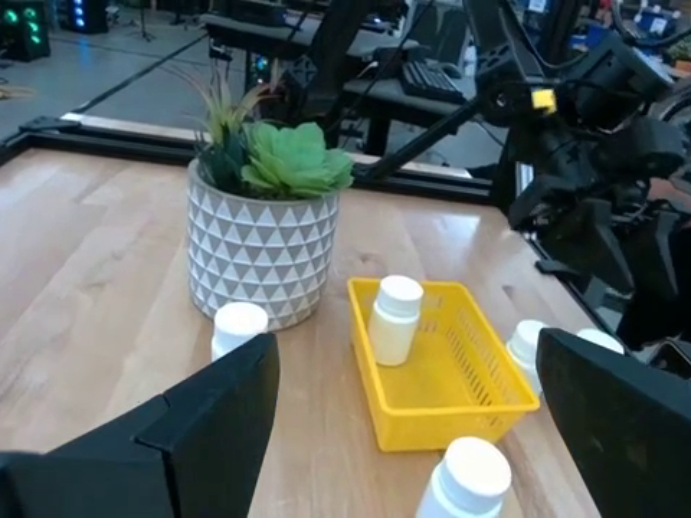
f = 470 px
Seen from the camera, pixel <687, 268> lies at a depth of 121.2 centimetres.
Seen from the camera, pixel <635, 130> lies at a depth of 37.8 centimetres.
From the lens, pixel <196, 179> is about 37.6 centimetres away.
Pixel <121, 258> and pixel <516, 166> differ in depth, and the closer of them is pixel <121, 258>.
